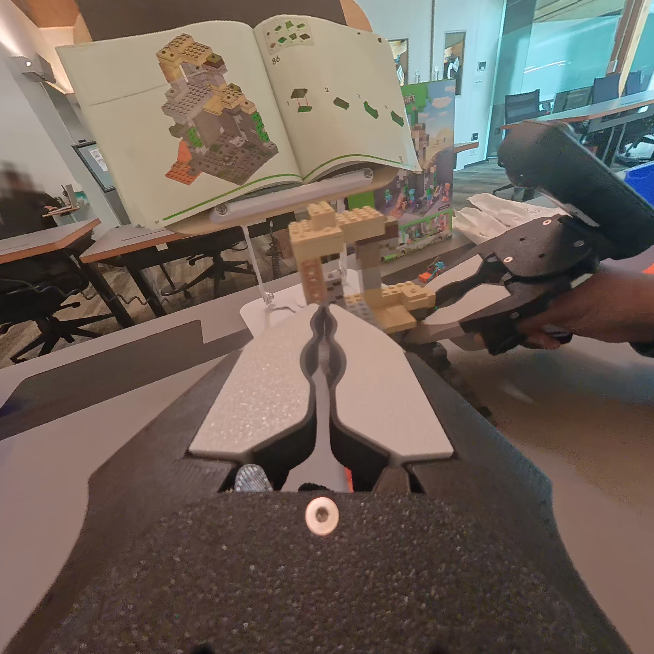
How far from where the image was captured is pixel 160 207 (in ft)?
0.948

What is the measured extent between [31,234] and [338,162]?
7.185ft

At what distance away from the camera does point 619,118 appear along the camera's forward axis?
2.348 metres

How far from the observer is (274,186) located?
32.7 centimetres

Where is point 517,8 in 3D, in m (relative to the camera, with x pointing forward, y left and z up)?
(4.155, -2.891, 4.831)

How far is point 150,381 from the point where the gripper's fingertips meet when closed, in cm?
31.6

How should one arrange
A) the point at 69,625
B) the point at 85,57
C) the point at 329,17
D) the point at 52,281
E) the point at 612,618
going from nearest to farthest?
the point at 69,625 → the point at 612,618 → the point at 85,57 → the point at 329,17 → the point at 52,281

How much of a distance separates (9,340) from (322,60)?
3.355 meters

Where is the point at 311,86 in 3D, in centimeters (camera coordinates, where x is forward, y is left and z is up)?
(31.1, 1.7, 27.3)

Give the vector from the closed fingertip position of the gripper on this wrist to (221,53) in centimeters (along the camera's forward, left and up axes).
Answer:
(15.1, 11.2, 28.5)

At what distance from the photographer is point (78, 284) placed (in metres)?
1.504

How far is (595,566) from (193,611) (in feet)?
0.718

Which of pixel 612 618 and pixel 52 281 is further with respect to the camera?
pixel 52 281

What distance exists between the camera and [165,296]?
8.208 ft

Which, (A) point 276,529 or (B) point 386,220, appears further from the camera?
(B) point 386,220

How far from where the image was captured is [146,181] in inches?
11.25

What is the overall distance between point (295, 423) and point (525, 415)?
241 millimetres

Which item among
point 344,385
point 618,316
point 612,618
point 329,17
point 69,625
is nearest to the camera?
point 69,625

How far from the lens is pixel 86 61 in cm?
27.1

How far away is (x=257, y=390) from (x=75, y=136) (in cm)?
535.2

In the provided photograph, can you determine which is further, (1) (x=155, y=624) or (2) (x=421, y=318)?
(2) (x=421, y=318)

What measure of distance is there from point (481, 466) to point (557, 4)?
6.983m

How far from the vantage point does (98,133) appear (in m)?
0.276

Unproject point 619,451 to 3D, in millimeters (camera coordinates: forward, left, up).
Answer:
(195, -208, -88)

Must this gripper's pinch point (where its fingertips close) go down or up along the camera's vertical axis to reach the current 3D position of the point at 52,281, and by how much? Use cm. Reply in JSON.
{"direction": "up", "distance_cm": 21.3}

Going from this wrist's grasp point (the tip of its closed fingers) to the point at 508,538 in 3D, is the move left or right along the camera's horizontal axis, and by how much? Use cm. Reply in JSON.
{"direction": "right", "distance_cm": 3.4}

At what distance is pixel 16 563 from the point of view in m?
0.199
